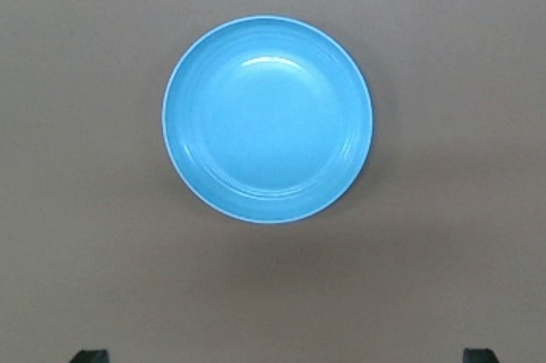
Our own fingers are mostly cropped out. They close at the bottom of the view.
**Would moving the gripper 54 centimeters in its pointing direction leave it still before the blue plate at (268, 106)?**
No.

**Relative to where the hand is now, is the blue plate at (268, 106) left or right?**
Left, as far as I can tell.

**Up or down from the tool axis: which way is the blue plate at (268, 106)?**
Shift up.

